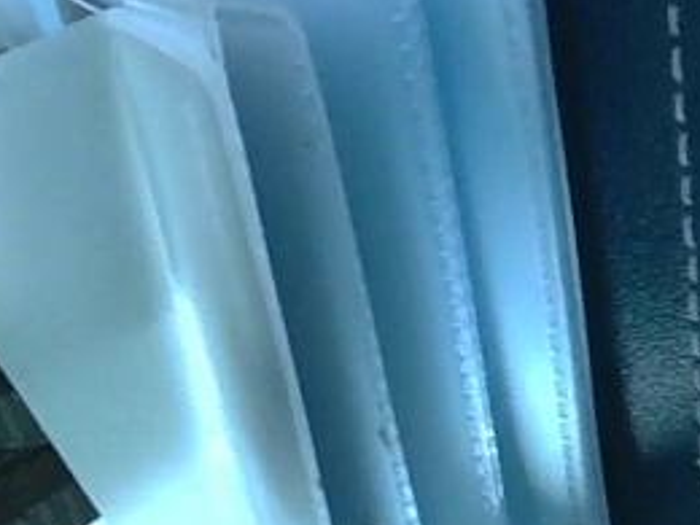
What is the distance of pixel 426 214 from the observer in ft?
0.277

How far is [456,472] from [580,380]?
0.047 ft

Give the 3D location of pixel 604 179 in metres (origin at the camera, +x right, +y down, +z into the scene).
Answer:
(0.019, -0.006, 0.082)

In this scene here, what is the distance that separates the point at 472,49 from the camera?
0.079 m

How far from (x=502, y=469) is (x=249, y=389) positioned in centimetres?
2.4

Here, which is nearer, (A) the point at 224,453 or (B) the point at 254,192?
(B) the point at 254,192

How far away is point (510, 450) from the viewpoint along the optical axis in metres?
0.094

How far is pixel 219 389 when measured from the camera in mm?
103

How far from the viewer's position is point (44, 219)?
0.097 meters

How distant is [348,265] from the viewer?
0.287ft

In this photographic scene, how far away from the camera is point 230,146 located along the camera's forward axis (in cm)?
8.2

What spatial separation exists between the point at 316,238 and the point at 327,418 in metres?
0.017

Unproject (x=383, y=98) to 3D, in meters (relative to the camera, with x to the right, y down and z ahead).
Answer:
(0.002, -0.012, 0.082)

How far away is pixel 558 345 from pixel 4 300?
52 mm

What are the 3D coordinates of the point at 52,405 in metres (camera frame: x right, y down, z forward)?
(-0.030, 0.015, 0.105)

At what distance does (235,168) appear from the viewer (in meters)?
0.083

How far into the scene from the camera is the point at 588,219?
0.085 metres

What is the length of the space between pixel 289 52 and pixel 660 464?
0.150ft

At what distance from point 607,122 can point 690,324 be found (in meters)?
0.017
